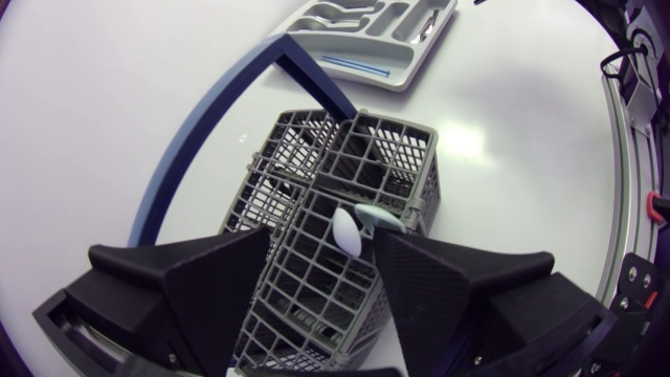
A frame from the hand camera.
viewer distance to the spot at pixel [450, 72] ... 0.292 m
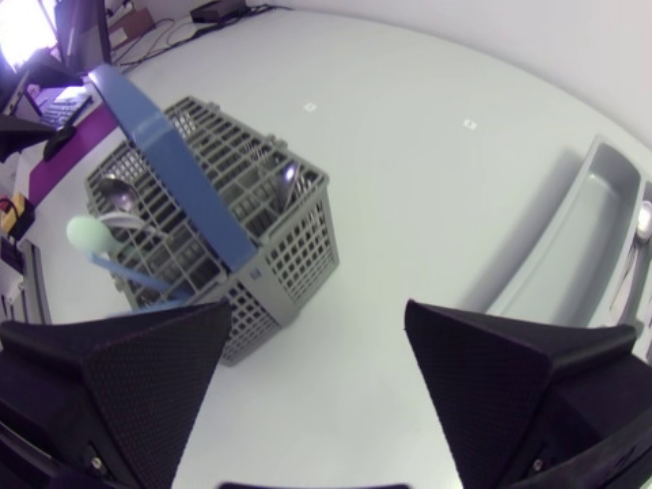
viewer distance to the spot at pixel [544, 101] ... 0.387 m
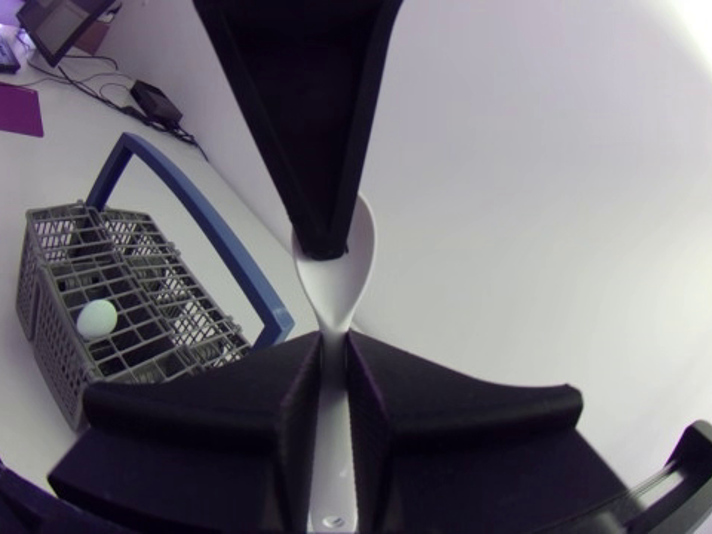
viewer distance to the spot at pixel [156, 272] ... 0.260 m
